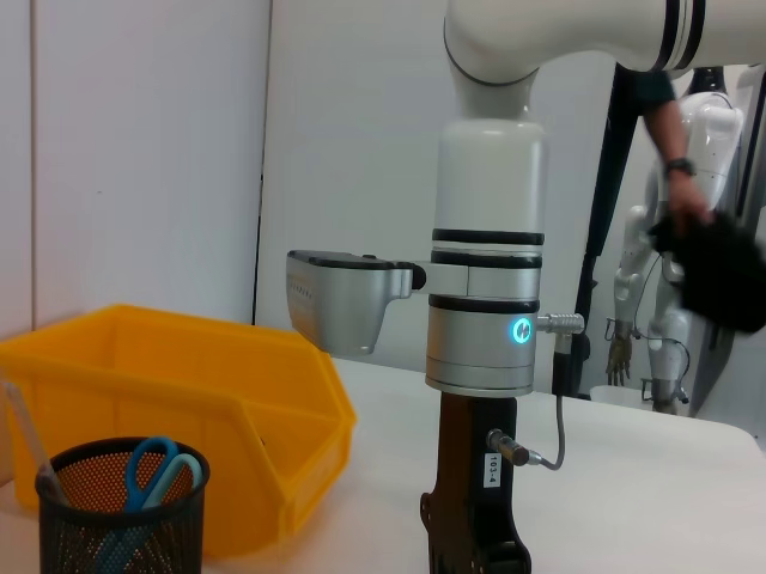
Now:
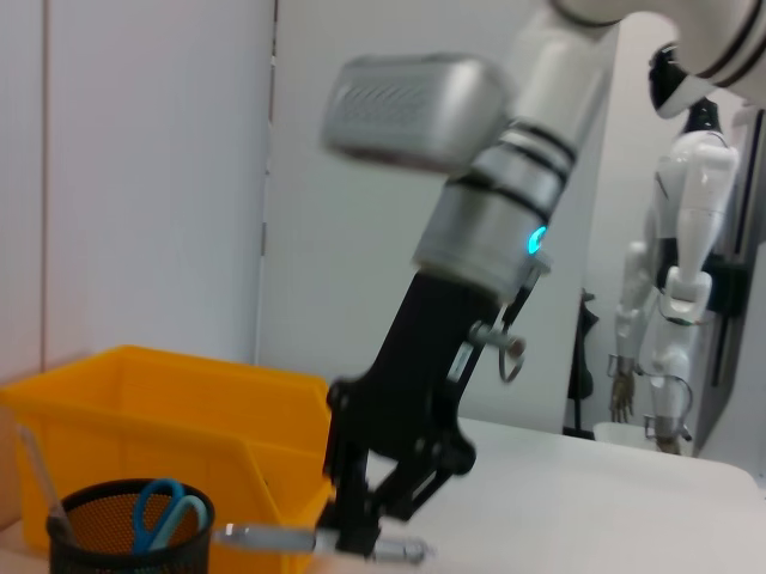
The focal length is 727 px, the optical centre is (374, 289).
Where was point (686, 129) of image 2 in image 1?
[691, 90]
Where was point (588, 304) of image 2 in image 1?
[588, 270]
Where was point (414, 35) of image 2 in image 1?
out of view
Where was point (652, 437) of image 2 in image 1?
[649, 399]
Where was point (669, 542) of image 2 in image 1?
[670, 503]
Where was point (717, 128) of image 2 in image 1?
[722, 89]
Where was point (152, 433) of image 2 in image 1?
[146, 391]
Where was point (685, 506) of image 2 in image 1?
[685, 467]
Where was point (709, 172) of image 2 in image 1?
[712, 134]
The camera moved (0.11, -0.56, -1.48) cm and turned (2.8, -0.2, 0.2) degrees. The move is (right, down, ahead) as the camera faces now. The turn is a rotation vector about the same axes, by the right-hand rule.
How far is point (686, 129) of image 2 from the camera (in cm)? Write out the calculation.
Same point in image 1: (691, 90)
Lens distortion: small
Corrected for the turn = (691, 90) rotated by (-2.8, 0.2, -0.2) degrees = (690, 126)
Disparity in x = 690 - 686 = 4 px, too small to triangulate
Depth by eye ~ 213.2 cm
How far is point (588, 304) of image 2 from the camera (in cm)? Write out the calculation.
Same point in image 1: (588, 270)
Lens distortion: small
Corrected for the turn = (588, 270) rotated by (-2.8, 0.2, -0.2) degrees = (591, 305)
Disparity in x = 591 - 588 = 3 px, too small to triangulate
Depth by eye ~ 262.5 cm
